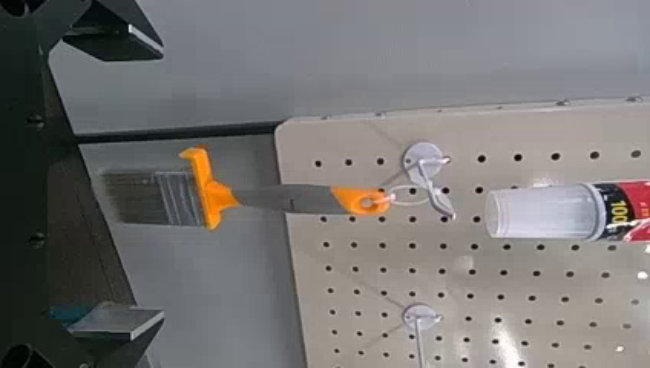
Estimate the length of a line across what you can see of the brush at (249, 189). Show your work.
Real size: about 22.4 cm
Edges: (104, 181), (389, 198)
Size in the image = sqrt((389 - 104)^2 + (198 - 181)^2) = 286 px
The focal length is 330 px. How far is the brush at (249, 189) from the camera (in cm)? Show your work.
Distance from the camera = focal length * real size / size in the image = 330 * 22.4 / 286 = 25.8 cm
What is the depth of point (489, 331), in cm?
35.0
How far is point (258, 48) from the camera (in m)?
0.308
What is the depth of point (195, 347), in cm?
49.0
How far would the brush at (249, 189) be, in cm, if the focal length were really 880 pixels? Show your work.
Distance from the camera = focal length * real size / size in the image = 880 * 22.4 / 286 = 68.9 cm
